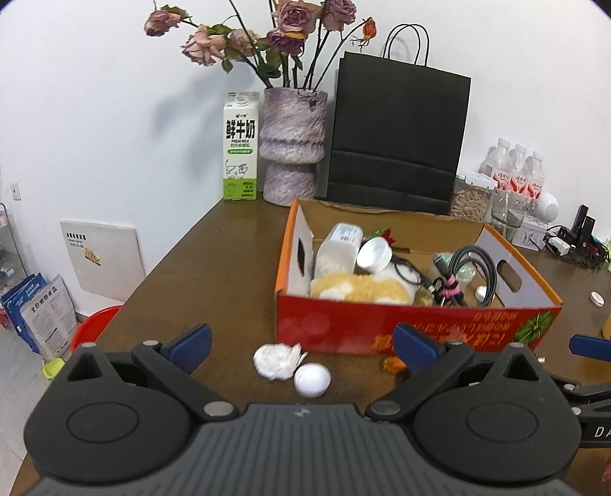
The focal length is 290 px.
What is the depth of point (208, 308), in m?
0.306
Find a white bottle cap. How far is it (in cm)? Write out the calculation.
Location: (374, 255)
Edge pixels: (361, 268), (387, 242)
Size in pixels = √((387 - 361)² + (268 - 242)²) = 37 px
Physical size ≈ 4.2 cm
Distance = focal length · physical size / size in pixels = 290 · 4.2 / 37 = 32.9 cm
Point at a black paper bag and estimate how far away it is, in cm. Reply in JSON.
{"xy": [400, 114], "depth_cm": 47.0}
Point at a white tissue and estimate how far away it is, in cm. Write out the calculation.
Location: (278, 360)
Edge pixels: (253, 361), (301, 361)
Size in pixels = 301 - 253 = 48 px
Physical size ≈ 4.2 cm
Distance = focal length · physical size / size in pixels = 290 · 4.2 / 48 = 25.4 cm
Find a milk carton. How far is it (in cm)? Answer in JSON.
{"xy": [240, 143], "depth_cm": 54.2}
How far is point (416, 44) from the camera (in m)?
0.471
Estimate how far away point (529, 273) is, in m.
0.296
